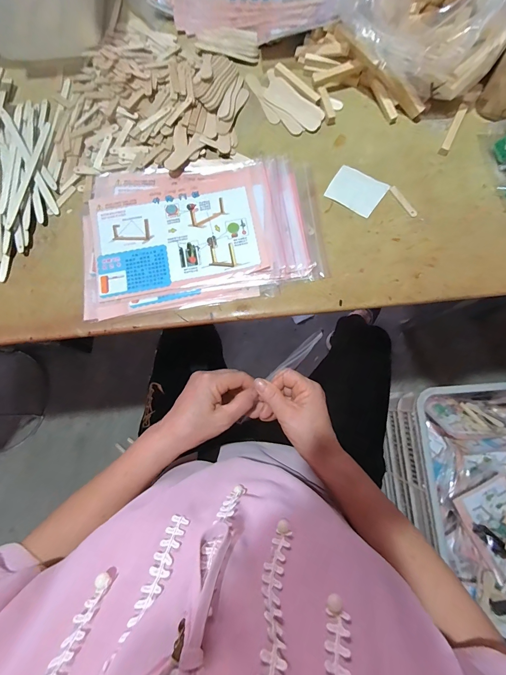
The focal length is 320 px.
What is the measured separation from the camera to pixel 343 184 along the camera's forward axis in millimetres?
407

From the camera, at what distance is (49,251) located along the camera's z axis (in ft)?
1.32

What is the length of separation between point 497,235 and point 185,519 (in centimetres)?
46.9

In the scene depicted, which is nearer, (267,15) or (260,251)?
(260,251)

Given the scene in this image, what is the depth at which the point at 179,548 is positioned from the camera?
0.25 m

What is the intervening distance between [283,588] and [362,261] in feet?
1.09

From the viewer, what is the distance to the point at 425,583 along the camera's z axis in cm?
30.4

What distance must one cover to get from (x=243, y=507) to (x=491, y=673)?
8.87 inches

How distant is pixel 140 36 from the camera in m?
0.47

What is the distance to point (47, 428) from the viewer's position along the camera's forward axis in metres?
1.07

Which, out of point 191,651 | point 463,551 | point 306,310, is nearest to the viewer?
point 191,651

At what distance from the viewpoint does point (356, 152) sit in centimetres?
42.3

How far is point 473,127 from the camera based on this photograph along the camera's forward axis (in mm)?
416

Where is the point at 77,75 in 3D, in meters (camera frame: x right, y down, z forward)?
(-0.255, -0.380, 0.460)

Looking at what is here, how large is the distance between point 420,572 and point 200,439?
0.25 meters

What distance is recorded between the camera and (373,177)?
0.41m

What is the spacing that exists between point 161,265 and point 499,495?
0.90m

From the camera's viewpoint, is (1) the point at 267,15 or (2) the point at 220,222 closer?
(2) the point at 220,222

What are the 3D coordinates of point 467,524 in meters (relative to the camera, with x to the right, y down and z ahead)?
(0.502, 0.438, 0.740)

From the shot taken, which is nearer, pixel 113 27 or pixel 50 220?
pixel 50 220

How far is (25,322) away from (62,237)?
0.396 feet

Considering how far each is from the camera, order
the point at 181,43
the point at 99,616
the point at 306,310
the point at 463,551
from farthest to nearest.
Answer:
1. the point at 463,551
2. the point at 181,43
3. the point at 306,310
4. the point at 99,616

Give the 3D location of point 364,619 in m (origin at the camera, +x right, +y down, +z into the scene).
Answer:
(0.075, 0.190, 0.214)
